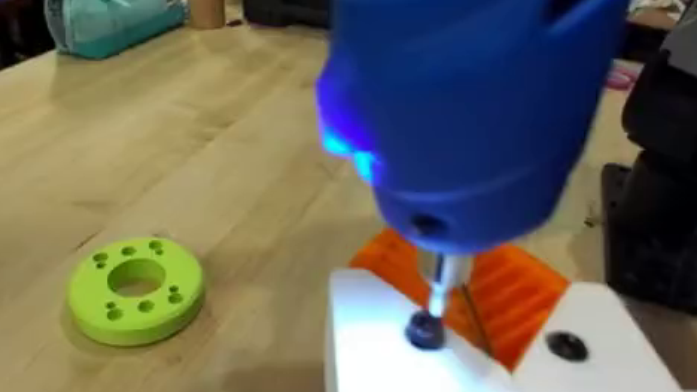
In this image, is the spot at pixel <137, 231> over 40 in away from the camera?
Nope

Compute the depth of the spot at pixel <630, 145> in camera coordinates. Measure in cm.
Close to 64.5 cm.

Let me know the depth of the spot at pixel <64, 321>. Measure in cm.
33.9 cm.

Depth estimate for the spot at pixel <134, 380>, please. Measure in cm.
31.0 cm.

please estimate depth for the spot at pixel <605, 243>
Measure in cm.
Close to 47.8 cm.

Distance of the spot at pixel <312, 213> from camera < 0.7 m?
Yep

